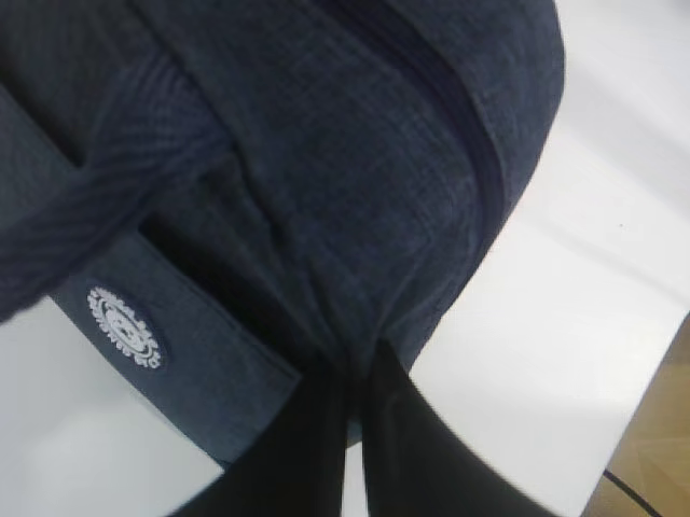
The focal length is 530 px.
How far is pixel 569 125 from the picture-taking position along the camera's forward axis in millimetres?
337

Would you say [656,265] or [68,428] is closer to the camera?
[68,428]

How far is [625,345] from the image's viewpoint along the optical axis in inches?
11.07

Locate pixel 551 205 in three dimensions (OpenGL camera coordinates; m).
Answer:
(0.119, 0.021, -0.307)

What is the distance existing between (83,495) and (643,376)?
263 millimetres

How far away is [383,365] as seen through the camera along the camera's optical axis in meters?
0.103

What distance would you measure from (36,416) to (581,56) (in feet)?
1.237

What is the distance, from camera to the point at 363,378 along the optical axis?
10.1 cm

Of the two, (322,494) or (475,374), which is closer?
(322,494)

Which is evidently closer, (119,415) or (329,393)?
(329,393)

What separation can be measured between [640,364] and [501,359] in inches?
3.14

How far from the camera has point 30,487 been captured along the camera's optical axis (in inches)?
7.77

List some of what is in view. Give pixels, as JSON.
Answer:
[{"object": "white round logo", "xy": [126, 326]}]

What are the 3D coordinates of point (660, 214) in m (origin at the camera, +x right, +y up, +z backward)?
(0.192, 0.016, -0.326)

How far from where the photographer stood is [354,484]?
8.90 inches

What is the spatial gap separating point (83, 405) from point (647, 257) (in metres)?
0.300

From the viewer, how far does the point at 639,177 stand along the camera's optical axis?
33.5 cm

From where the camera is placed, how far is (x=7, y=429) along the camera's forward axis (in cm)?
20.3
